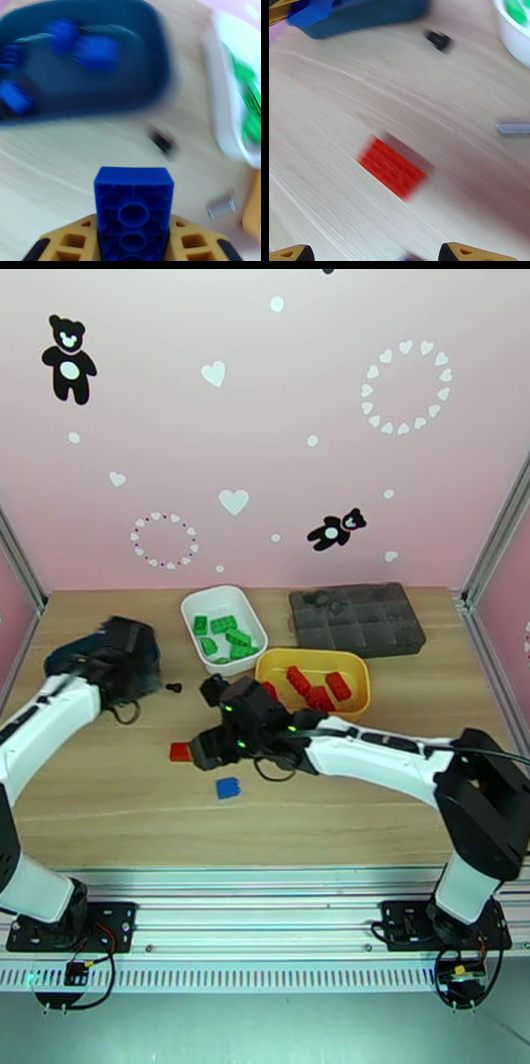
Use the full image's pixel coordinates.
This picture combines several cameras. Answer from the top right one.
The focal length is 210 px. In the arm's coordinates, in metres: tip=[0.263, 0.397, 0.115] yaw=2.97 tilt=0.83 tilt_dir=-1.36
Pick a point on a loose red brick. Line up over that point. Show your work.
Loose red brick: pixel (393, 168)
Spot straight below the gripper: (417, 232)
Gap right in the image ≈ -0.018 m
Gap up in the image ≈ 0.061 m
Image right, in the arm's axes = (cos(yaw), sin(yaw)) = (cos(2.97), sin(2.97)) = (-0.985, 0.171)
Image up, in the arm's axes = (-sin(yaw), cos(yaw)) = (-0.171, -0.985)
Move = gap right · image right + gap up · image up = -0.018 · (-0.985, 0.171) + 0.061 · (-0.171, -0.985) = (0.007, -0.063) m
Target = tip + move = (0.263, 0.397) + (0.007, -0.063) = (0.270, 0.334) m
Distance to move = √(0.007² + (-0.063)²) = 0.063 m
Lined up to begin with (within 0.02 m)? 0.063 ≥ 0.02, so no
